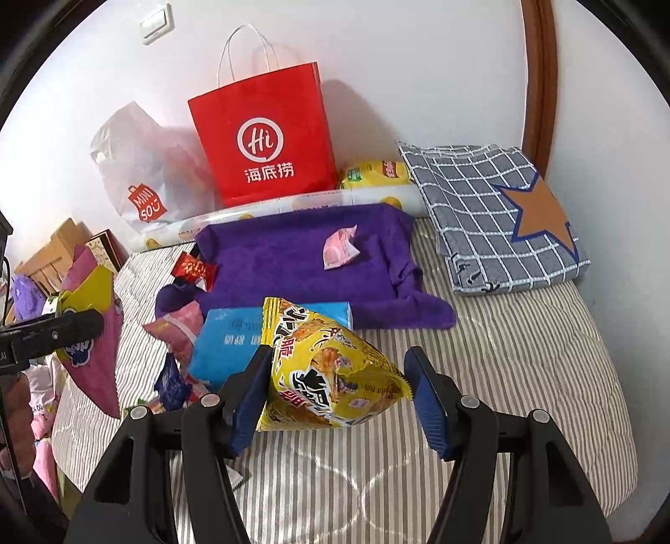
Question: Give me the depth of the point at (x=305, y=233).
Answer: 41.4 centimetres

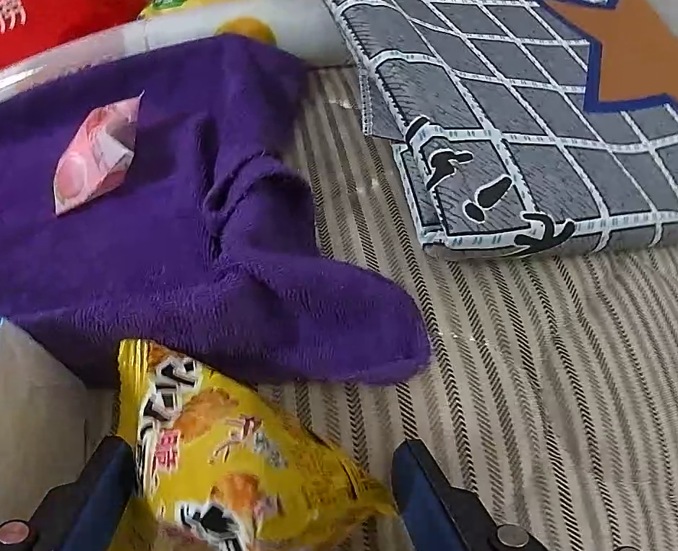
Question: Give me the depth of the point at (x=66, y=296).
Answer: 15.6 centimetres

